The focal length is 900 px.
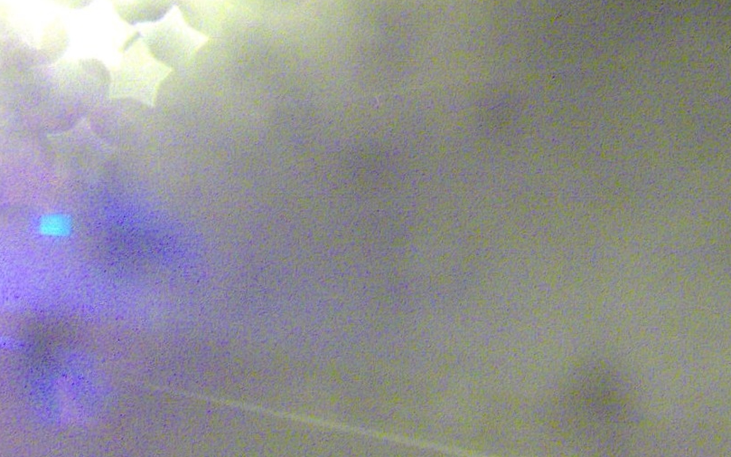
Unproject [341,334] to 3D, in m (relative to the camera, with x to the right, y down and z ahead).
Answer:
(-0.22, 1.00, 8.86)

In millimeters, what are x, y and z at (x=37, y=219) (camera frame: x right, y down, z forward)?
(-4834, -139, 13900)

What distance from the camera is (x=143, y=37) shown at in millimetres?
11540

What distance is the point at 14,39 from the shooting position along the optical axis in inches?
535

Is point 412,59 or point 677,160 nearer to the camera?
point 677,160

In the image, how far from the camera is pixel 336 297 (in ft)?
29.7

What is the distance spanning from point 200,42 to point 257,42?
1019mm

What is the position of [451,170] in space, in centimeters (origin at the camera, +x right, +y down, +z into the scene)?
(78, -50, 804)

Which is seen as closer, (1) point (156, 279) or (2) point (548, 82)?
(2) point (548, 82)

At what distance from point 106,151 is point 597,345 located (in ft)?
25.8

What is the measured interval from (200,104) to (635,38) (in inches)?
228

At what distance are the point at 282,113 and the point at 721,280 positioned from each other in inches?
201

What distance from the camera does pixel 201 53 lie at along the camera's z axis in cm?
1058

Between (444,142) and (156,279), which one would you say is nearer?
(444,142)

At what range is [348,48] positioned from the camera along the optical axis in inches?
350

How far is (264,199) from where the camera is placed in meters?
9.98

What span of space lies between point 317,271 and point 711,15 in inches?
184

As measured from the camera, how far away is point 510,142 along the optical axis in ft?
24.9

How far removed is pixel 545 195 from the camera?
732 centimetres

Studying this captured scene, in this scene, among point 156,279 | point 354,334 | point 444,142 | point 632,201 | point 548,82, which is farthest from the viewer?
point 156,279

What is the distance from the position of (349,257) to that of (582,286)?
2.73 meters

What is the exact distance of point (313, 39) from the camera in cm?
927

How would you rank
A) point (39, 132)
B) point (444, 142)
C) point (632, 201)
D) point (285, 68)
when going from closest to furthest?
point (632, 201)
point (444, 142)
point (285, 68)
point (39, 132)
